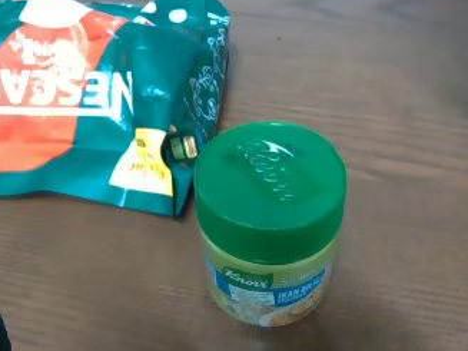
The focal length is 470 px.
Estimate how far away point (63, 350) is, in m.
0.23
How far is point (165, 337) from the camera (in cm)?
23.6
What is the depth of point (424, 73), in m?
0.39
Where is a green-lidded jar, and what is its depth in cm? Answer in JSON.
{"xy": [271, 228], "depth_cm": 17.9}
